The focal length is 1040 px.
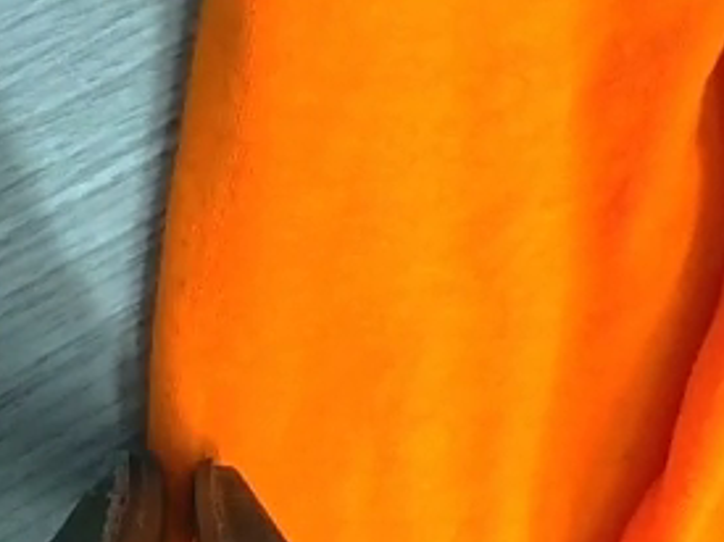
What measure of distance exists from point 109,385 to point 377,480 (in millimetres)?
47

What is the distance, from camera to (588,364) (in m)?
0.18

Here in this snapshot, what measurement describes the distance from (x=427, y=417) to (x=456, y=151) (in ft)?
0.14

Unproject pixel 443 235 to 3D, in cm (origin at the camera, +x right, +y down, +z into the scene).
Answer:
(1.2, -0.5, 15.8)

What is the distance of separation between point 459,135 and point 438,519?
6.2 cm

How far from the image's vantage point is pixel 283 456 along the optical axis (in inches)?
6.01

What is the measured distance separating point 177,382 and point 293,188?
31 mm

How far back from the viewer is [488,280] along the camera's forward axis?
0.17 meters

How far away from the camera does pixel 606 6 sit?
0.16m

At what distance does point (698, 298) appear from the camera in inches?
7.55

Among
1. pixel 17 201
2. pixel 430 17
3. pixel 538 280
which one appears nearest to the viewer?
pixel 17 201

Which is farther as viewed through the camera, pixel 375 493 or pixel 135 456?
pixel 375 493

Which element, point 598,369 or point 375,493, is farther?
point 598,369

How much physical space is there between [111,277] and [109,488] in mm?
31

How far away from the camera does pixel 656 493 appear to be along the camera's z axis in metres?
0.20

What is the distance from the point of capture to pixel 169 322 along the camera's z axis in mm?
140

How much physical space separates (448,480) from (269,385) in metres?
0.04

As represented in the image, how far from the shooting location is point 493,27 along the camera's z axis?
154mm

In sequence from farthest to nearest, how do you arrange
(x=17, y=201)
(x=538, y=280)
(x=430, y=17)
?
(x=538, y=280) → (x=430, y=17) → (x=17, y=201)

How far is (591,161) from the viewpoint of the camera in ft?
0.56

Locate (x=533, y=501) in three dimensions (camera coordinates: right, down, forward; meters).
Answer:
(0.029, 0.040, 0.183)

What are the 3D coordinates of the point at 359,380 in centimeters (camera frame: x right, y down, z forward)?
(-0.1, 1.6, 15.6)

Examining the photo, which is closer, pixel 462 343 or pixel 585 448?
pixel 462 343
